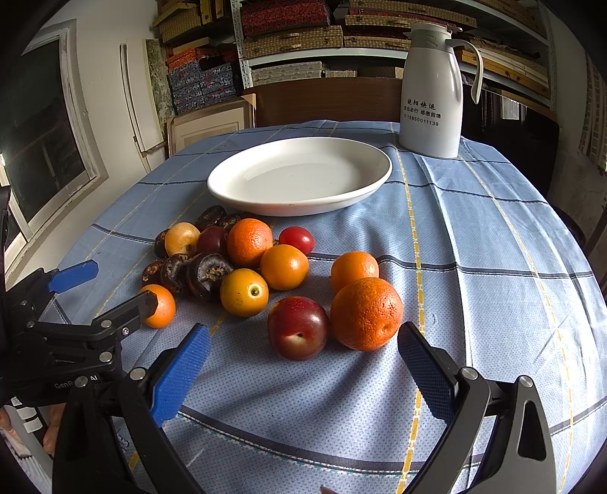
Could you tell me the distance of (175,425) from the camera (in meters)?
0.11

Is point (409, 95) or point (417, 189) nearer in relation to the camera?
point (417, 189)

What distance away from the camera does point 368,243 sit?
0.741 feet

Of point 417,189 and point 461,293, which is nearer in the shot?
point 461,293

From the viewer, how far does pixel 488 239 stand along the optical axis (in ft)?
0.68

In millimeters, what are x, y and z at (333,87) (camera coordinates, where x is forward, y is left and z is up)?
(972, -147, 890)

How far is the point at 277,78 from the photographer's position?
1017 mm

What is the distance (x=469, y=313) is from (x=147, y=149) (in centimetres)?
169.7

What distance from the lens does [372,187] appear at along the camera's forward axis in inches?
9.20

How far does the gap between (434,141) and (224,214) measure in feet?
1.35

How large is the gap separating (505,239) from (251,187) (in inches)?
13.87

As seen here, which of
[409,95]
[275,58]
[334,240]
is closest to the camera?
[334,240]

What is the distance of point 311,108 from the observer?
1068mm

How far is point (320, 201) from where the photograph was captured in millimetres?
217

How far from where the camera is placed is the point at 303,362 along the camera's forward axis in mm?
145

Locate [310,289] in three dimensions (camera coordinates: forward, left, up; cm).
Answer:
(19.0, -0.4, -2.5)

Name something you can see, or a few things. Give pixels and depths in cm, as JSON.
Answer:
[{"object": "plum", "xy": [297, 327], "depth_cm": 13.0}]

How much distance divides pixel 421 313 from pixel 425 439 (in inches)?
3.78
